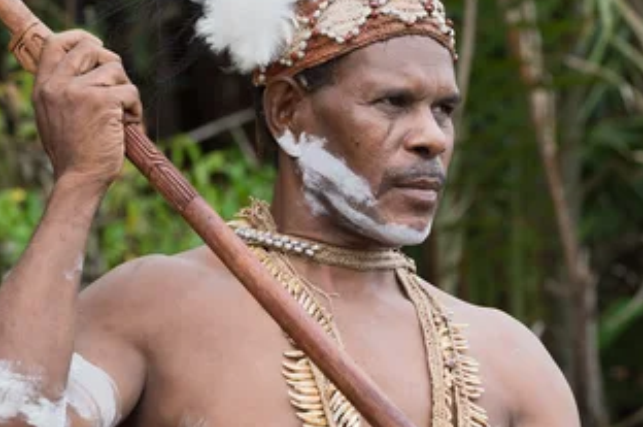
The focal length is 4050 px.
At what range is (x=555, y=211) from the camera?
9.33m

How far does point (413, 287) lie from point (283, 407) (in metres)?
0.53

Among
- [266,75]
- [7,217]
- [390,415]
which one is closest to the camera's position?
[390,415]

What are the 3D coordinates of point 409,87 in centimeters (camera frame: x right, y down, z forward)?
(11, -16, 517)

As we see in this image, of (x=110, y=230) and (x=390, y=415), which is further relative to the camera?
(x=110, y=230)

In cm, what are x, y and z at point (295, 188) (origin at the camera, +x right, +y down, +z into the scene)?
(-3, -3, 537)

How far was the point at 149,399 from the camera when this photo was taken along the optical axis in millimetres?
5025

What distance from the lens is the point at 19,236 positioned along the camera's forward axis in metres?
8.68

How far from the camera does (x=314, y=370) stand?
507cm

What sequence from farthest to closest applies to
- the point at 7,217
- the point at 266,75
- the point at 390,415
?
1. the point at 7,217
2. the point at 266,75
3. the point at 390,415

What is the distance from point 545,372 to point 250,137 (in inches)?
238

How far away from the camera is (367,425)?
5065mm

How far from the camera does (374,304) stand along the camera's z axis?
536 cm

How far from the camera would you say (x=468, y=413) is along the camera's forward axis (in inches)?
205

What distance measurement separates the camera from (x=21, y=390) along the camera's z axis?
15.0 feet

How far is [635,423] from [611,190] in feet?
2.12

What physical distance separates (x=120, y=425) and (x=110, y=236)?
3.68m

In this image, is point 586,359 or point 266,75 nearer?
point 266,75

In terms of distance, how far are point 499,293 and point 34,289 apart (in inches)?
197

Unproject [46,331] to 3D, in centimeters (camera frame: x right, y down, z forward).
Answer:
(-31, 13, 460)

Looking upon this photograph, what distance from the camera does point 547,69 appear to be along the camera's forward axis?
31.0 ft

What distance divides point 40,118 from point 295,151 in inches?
24.1

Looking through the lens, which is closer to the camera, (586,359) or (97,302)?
(97,302)
